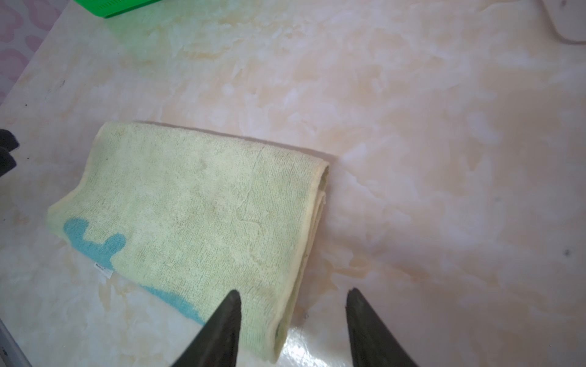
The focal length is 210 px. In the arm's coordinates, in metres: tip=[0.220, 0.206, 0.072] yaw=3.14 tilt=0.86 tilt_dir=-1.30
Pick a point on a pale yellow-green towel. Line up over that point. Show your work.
Pale yellow-green towel: pixel (194, 210)
Spot straight below the gripper: (314, 287)
Gap right in the image ~ -0.099 m
Gap up in the image ~ 0.055 m
Image right, in the arm's axes = (cos(yaw), sin(yaw)) = (cos(3.14), sin(3.14)) = (-1.000, 0.002)
Image up, in the arm's axes = (-sin(yaw), cos(yaw)) = (-0.002, -1.000)
Move = gap right * image right + gap up * image up = -0.099 * (-1.000, 0.002) + 0.055 * (-0.002, -1.000) = (0.099, -0.055) m
New position = tip + move = (0.220, 0.206) + (0.099, -0.055) = (0.319, 0.151) m
Length of the move = sqrt(0.099**2 + (-0.055)**2) = 0.113 m
Lined up already (within 0.02 m)? 0.113 >= 0.02, so no
